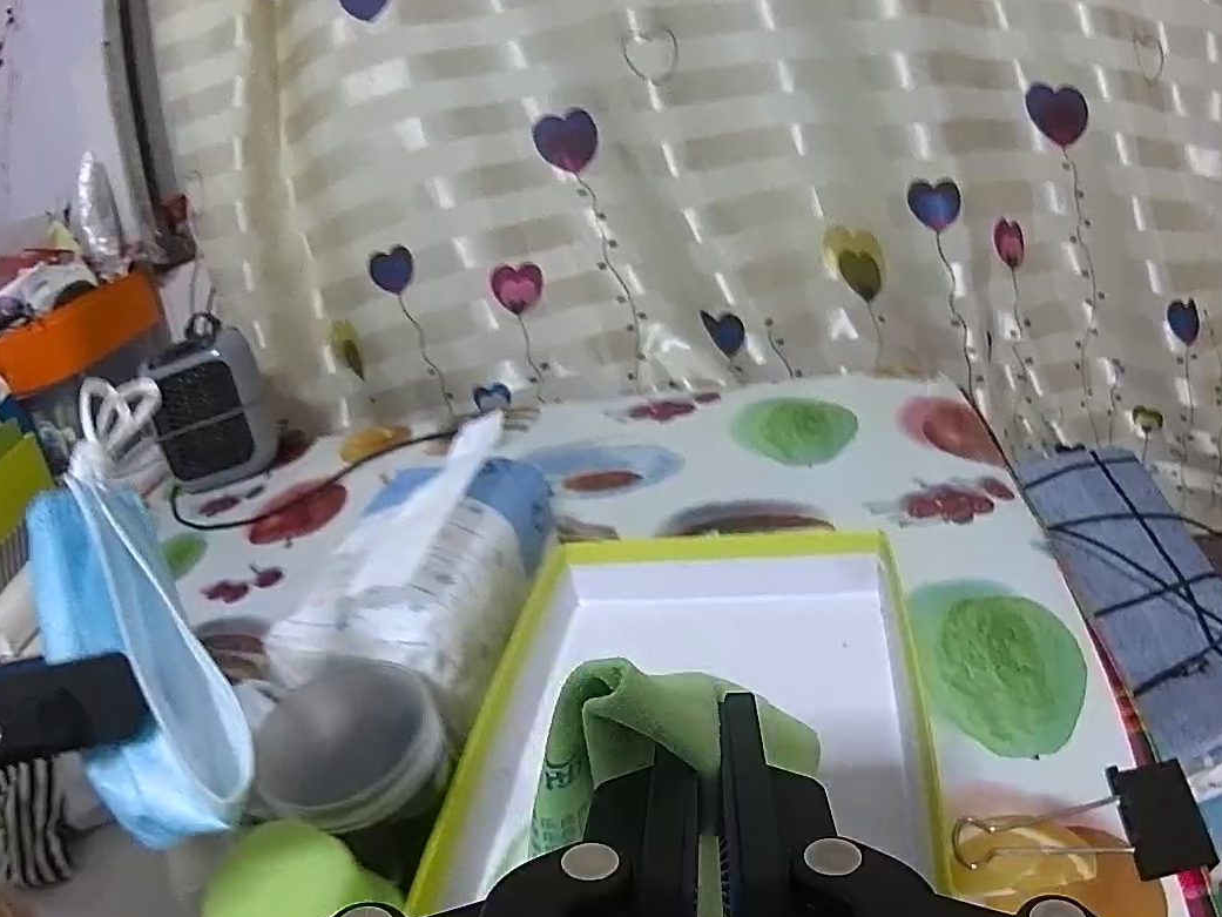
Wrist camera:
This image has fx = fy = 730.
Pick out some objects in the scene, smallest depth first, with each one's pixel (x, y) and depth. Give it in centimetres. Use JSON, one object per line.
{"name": "clear plastic container", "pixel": [357, 753], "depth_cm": 20.3}
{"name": "gray portable speaker", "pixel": [216, 424], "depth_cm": 51.6}

